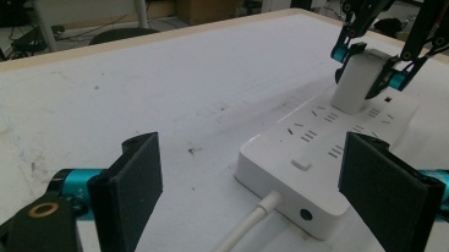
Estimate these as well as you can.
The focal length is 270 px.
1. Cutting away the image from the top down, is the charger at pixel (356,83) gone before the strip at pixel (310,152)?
yes
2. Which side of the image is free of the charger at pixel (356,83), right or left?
left
